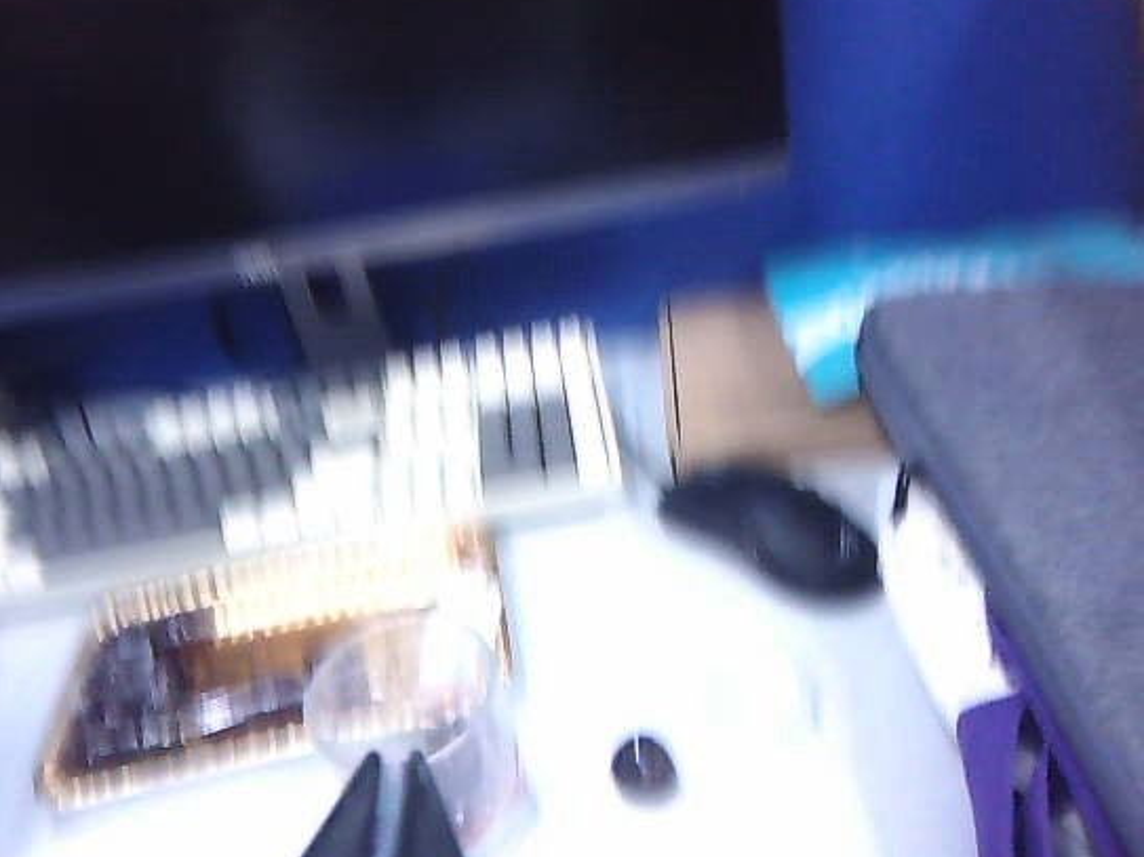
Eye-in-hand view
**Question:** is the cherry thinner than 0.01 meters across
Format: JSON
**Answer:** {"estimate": false}

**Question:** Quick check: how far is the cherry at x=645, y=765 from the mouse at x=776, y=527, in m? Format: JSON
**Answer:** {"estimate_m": 0.140}

